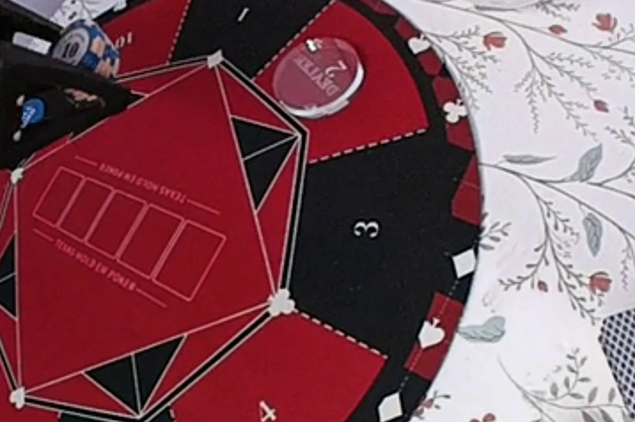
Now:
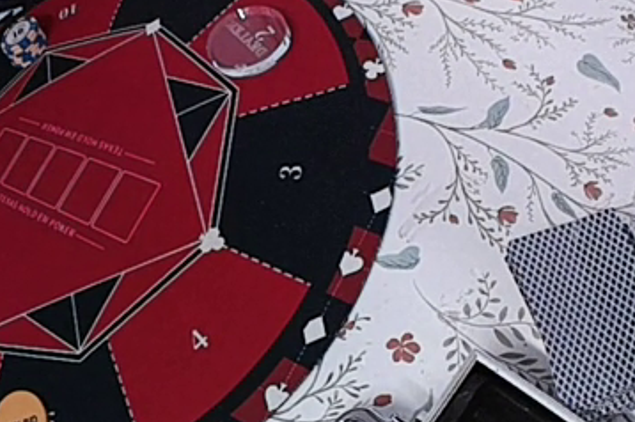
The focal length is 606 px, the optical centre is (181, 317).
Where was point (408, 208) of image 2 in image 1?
[494, 272]
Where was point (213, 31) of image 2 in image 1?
[280, 65]
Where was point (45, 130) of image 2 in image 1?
[103, 171]
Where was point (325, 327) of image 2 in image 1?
[401, 404]
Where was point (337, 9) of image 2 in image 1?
[413, 42]
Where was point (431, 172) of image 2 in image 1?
[519, 232]
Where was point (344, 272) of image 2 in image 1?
[424, 344]
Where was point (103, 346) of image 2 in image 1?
[165, 412]
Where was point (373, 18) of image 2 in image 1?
[452, 52]
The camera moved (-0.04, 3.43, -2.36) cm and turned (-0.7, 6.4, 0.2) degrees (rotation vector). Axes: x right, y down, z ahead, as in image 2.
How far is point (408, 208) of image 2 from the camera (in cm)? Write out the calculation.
In image 1: (494, 272)
Lens distortion: too large to triangulate
Depth ~ 31.7 cm
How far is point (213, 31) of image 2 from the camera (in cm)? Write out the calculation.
In image 1: (280, 65)
Lens distortion: too large to triangulate
Depth ~ 40.2 cm
